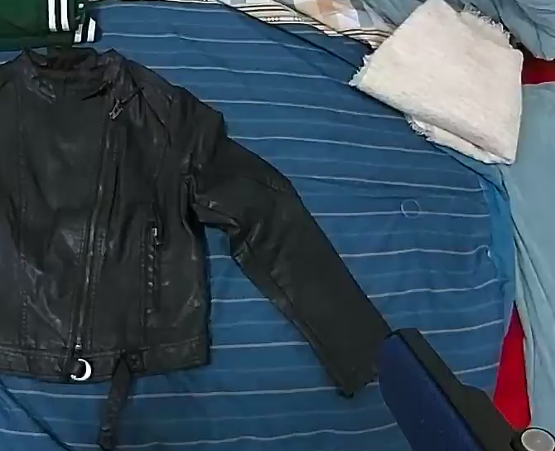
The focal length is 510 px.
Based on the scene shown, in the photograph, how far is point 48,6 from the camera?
27.11 inches

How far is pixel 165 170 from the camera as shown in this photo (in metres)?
0.70

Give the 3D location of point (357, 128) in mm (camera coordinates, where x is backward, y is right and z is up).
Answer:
(-830, 135, 156)

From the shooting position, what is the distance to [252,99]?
2.603 ft

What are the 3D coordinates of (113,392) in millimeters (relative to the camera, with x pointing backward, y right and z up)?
(-574, -190, -206)

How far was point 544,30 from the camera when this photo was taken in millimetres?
850

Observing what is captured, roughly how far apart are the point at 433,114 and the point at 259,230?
36.8 cm

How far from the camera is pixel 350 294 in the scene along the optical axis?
28.42 inches

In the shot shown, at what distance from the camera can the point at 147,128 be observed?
71.8cm

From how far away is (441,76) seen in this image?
0.82 meters

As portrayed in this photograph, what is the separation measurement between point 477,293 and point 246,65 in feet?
1.73

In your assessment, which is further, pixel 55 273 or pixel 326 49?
pixel 326 49

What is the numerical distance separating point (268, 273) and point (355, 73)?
1.316ft

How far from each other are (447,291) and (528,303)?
16.4 cm

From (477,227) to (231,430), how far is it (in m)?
0.51

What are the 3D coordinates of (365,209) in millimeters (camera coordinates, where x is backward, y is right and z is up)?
(-781, 137, 23)

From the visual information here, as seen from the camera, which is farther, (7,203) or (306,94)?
(306,94)

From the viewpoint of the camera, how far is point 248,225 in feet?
2.32

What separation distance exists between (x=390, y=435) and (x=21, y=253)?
0.57 metres

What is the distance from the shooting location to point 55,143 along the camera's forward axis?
67.9 centimetres

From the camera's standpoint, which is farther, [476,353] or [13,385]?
[476,353]
